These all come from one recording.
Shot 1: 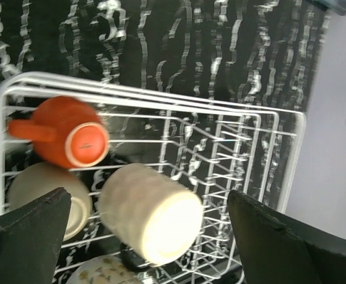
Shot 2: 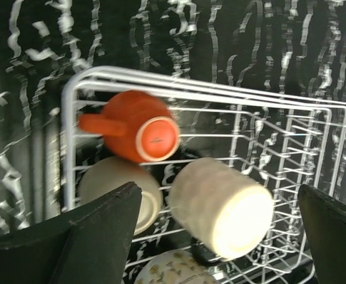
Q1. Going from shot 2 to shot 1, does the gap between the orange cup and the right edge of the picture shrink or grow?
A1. Grow

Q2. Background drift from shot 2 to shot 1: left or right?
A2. Left

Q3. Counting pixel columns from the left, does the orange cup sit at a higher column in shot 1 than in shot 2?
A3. No

